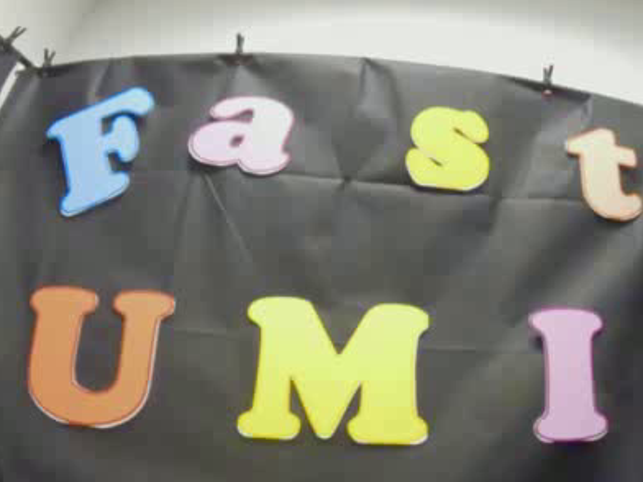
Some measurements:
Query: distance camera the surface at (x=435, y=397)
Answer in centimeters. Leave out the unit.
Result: 96.7
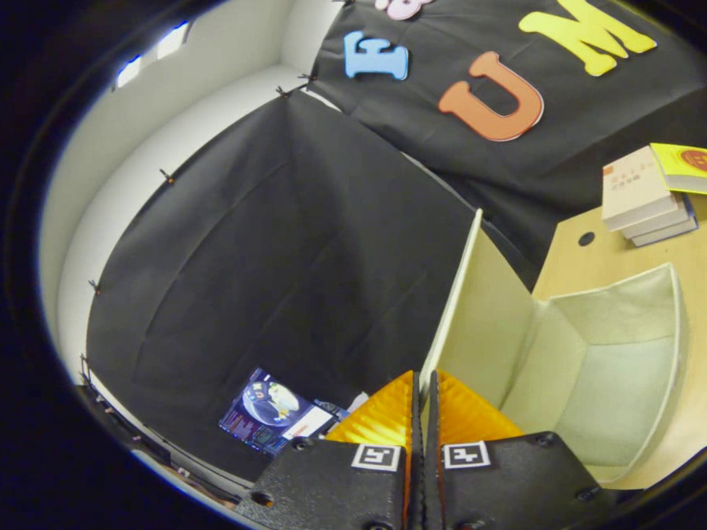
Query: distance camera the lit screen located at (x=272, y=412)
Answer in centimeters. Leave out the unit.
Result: 68.7
